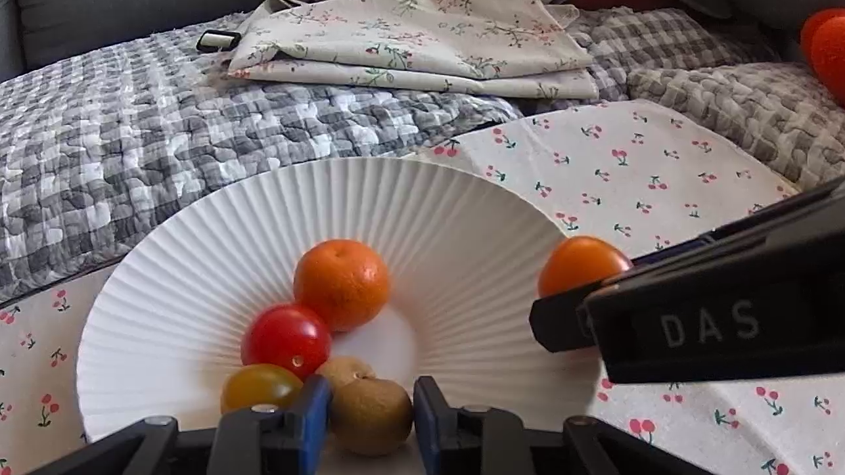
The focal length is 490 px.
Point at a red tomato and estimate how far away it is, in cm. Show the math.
Pixel: (286, 336)
Opposite edges: (248, 329), (330, 349)
Apparent size = √((330 - 248)² + (349 - 329)²) = 84 px
Actual size ≈ 3.4 cm
Depth = focal length × actual size / apparent size = 490 × 3.4 / 84 = 19.8 cm
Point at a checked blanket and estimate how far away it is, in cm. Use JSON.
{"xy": [81, 159], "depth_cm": 29.0}
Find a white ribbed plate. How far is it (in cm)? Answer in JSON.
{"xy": [462, 218], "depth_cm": 24.2}
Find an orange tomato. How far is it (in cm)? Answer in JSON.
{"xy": [582, 265], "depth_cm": 15.1}
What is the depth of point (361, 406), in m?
0.145
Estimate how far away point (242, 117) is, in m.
0.325
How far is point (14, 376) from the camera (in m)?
0.216
